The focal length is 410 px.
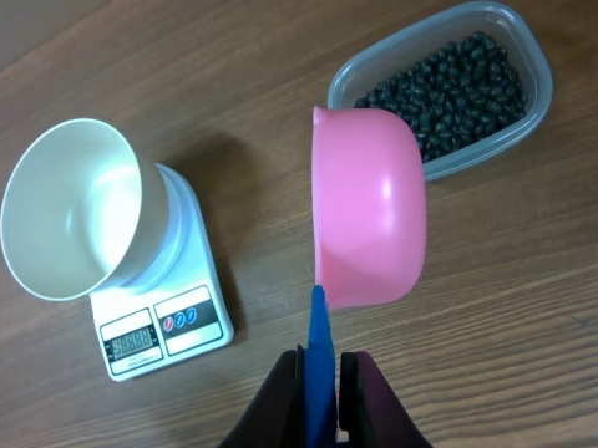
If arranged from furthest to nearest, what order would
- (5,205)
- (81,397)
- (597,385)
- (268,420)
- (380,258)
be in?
1. (81,397)
2. (5,205)
3. (597,385)
4. (380,258)
5. (268,420)

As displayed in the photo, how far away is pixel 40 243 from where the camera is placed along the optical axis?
42.4 centimetres

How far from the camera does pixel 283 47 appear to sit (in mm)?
442

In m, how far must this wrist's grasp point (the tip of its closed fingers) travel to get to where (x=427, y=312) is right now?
0.28

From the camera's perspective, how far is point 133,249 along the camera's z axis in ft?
1.16

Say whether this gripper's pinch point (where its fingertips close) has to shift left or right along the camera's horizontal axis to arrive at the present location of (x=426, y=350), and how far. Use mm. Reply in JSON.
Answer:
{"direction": "right", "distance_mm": 104}

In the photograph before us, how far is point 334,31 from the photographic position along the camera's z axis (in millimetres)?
422

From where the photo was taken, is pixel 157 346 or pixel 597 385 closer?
pixel 597 385

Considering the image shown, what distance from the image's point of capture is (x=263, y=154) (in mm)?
431

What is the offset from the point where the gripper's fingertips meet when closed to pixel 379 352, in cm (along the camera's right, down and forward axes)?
(6.6, 8.1, 26.3)

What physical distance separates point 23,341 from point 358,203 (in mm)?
557

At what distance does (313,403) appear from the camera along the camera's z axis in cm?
7.7

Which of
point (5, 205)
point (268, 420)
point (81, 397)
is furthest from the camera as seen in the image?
point (81, 397)

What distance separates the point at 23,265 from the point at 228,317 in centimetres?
20.0

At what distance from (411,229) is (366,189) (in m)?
0.02

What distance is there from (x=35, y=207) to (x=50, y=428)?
0.26 m

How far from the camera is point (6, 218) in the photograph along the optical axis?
16.10 inches

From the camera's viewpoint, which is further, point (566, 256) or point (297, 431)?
point (566, 256)

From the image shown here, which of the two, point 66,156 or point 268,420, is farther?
point 66,156

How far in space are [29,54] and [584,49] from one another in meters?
0.69

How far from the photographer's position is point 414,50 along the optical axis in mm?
327

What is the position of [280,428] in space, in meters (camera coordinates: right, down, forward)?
(-0.003, 0.031, 0.061)

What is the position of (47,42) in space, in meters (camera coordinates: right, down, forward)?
(-0.348, -0.253, 0.585)

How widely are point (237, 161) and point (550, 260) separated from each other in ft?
1.03

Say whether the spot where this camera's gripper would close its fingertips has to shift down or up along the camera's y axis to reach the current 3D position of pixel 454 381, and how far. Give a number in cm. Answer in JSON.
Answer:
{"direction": "down", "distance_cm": 9.8}

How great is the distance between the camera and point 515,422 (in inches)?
12.20

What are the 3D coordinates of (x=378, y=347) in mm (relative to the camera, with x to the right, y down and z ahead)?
(72, 111, 358)
